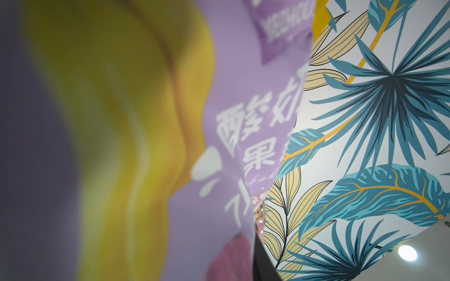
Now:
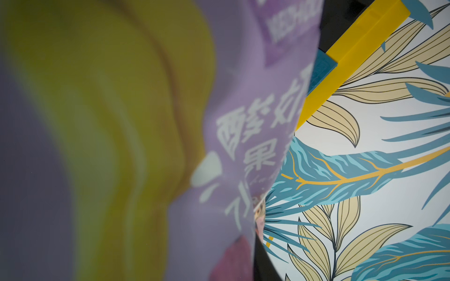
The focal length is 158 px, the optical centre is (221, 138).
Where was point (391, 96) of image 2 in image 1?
[314, 84]
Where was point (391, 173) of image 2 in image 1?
[318, 144]
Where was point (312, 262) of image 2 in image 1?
[270, 230]
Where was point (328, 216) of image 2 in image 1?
[279, 188]
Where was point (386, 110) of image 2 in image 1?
[312, 96]
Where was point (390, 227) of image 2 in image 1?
[320, 185]
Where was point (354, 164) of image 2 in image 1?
[294, 142]
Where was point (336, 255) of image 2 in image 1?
[287, 218]
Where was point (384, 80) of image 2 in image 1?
[310, 71]
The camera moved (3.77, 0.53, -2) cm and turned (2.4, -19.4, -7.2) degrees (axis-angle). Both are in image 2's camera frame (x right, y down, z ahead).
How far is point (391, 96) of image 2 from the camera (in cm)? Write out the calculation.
Same point in image 1: (314, 84)
Lens distortion: small
Without the rotation = (314, 84) rotated by (-2.4, 19.4, 7.2) degrees = (415, 94)
Disparity in x = 415 - 391 = 24 px
Pixels from centre = 415 - 221 = 194 px
Depth = (focal length * move right - pixels from centre * move ahead) / disparity = (158 * 3.77 - 194 * (-2)) / 24 = (595.66 - (-388)) / 24 = 983.66 / 24 = 41.0 cm
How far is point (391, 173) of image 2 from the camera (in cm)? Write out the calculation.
Same point in image 1: (318, 144)
Lens distortion: small
Without the rotation = (318, 144) rotated by (-2.4, 19.4, 7.2) degrees = (414, 175)
Disparity in x = 414 - 391 = 23 px
Pixels from centre = 414 - 221 = 193 px
Depth = (focal length * move right - pixels from centre * move ahead) / disparity = (158 * 3.77 - 193 * (-2)) / 23 = (595.66 - (-386)) / 23 = 981.66 / 23 = 42.7 cm
